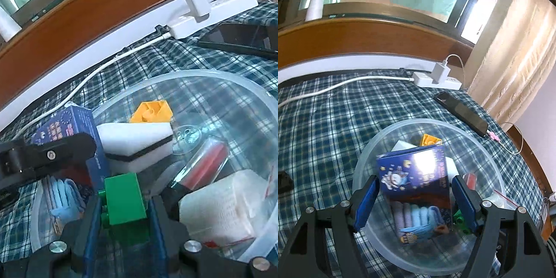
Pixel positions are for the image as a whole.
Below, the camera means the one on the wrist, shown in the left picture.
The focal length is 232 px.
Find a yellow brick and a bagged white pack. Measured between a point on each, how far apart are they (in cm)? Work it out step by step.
Yellow brick: pixel (152, 111), depth: about 22.6 cm
Bagged white pack: pixel (222, 210), depth: about 10.2 cm
Offset across the image: about 6.8 cm
Depth offset = 22.6 - 10.2 = 12.4 cm
Distance = sqrt(offset across the image^2 + depth offset^2) = sqrt(6.8^2 + 12.4^2) = 14.1 cm
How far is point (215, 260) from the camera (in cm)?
6.9
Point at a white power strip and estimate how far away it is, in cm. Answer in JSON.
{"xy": [210, 13], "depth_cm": 33.6}
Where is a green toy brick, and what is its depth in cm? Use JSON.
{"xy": [124, 197], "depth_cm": 11.9}
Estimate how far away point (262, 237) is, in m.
0.090
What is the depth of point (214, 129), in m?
0.198
